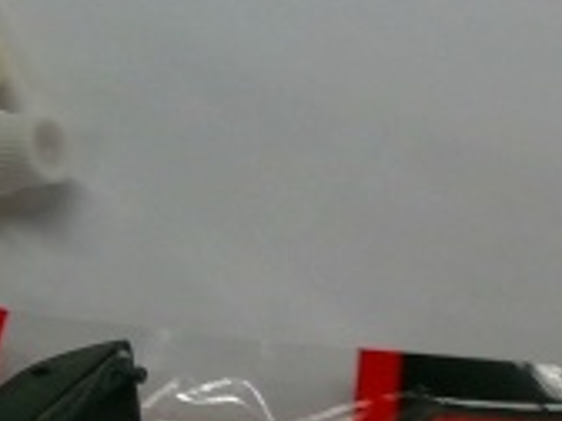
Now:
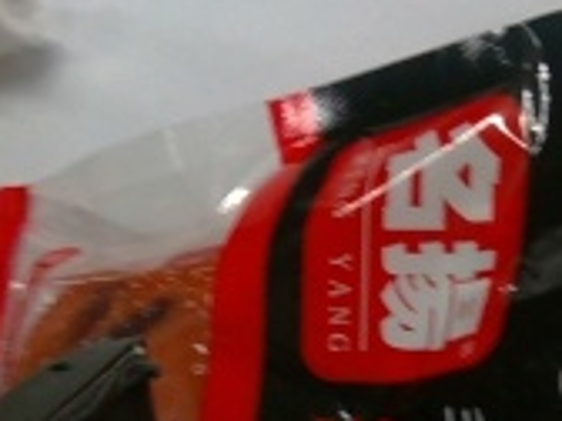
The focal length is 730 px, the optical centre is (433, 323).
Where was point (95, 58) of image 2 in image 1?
[114, 202]
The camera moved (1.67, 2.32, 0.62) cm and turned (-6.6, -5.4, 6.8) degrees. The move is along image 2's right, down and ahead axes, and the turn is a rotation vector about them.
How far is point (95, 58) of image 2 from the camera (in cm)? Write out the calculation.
Match in image 1: (114, 202)
Lens distortion: small
Corrected for the turn = (114, 202) rotated by (6.6, 5.4, -6.8) degrees = (170, 154)
Shift in y = 154 - 58 = 96 px
Pixels from centre = 154 - 323 = -169 px
Depth = (focal length * move down - pixels from centre * move ahead) / shift = (730 * 2.32 - (-169) * 0.62) / 96 = (1693.6 - (-104.78)) / 96 = 1798.38 / 96 = 18.7 cm
